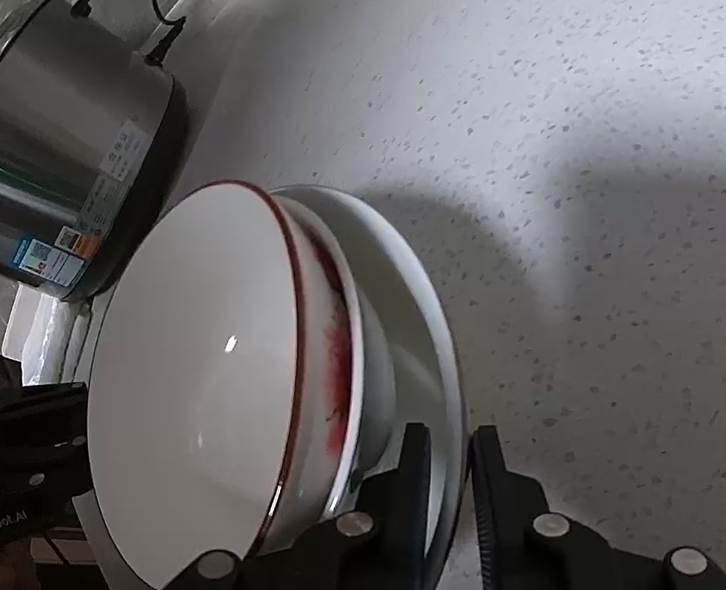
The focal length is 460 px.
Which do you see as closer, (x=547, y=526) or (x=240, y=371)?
(x=547, y=526)

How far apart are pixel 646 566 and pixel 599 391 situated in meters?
0.073

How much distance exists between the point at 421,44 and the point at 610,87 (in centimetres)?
12.0

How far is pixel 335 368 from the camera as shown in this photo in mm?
101

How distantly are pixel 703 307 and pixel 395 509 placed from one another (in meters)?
0.112

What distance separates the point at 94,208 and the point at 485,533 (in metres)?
0.348

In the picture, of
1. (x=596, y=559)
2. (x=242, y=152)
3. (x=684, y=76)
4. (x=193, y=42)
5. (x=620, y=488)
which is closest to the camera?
(x=596, y=559)

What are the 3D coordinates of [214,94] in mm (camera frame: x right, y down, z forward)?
(-146, -188, 387)

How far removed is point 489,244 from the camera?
0.168 metres

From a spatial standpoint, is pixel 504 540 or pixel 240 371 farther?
pixel 240 371

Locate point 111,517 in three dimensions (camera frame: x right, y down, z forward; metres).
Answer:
(-0.098, 0.079, 0.137)

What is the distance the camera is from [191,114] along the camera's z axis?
40.1cm

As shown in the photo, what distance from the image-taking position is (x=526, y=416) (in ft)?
0.454

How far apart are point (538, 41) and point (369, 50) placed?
11.5 cm

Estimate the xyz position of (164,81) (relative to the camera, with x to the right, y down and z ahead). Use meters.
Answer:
(-0.186, -0.190, 0.351)

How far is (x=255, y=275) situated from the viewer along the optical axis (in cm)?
16.0

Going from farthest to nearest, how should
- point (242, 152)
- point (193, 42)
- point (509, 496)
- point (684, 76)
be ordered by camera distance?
point (193, 42) > point (242, 152) > point (684, 76) > point (509, 496)

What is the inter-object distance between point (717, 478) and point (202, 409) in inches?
7.34

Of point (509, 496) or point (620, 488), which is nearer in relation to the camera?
point (509, 496)

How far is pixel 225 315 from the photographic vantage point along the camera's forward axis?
172 mm

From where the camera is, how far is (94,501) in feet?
1.023

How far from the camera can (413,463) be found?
9.7cm

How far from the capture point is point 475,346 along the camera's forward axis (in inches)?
6.21
